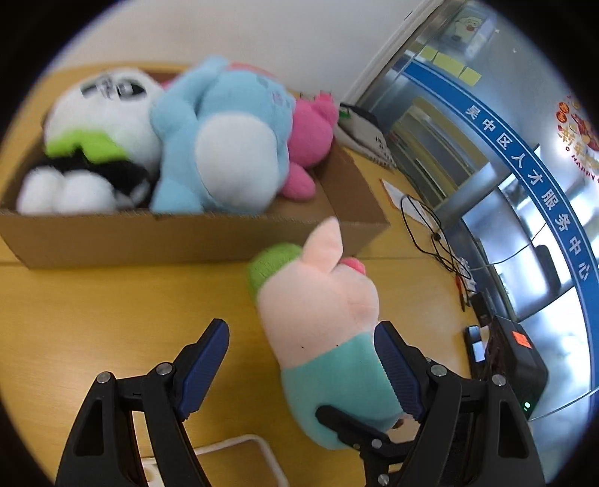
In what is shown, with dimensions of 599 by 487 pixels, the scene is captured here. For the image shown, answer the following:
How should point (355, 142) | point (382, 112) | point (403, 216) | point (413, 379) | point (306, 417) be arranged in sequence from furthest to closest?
point (382, 112)
point (355, 142)
point (403, 216)
point (306, 417)
point (413, 379)

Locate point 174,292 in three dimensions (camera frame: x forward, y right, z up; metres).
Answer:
(0.186, -0.115, -0.030)

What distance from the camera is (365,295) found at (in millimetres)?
162

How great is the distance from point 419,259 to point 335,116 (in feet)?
1.10

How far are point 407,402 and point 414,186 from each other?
2.737ft

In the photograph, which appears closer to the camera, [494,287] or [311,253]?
[311,253]

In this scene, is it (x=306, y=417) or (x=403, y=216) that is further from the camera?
(x=403, y=216)

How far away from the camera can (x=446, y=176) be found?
25.01 inches

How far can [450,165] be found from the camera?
24.27 inches

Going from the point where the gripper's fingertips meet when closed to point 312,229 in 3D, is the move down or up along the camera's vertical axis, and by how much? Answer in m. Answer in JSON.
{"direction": "up", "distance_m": 0.063}

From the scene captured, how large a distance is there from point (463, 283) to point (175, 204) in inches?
24.51

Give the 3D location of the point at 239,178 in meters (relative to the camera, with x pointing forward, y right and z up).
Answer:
(0.160, -0.045, 0.061)

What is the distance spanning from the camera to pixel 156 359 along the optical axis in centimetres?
14.8

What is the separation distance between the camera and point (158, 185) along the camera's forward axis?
155mm

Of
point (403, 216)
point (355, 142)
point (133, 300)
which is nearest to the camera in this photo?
point (133, 300)

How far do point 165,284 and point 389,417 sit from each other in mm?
213

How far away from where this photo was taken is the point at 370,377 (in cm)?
13.2

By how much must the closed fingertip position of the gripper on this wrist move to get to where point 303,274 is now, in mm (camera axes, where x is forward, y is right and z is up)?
(31, 3, 24)

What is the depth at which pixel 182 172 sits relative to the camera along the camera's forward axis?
14.8 cm

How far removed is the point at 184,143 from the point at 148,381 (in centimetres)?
16.0

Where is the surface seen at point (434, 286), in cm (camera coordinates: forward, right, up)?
(42.7, 28.6, -5.6)

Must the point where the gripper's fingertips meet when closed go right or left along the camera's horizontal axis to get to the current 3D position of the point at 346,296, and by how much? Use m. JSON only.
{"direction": "right", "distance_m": 0.033}

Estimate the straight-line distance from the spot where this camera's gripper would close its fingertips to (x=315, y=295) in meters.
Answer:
0.03

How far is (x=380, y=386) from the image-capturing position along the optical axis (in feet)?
0.42

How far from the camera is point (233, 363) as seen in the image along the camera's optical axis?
180mm

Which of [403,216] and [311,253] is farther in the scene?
[403,216]

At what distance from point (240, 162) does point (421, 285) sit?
0.39 metres
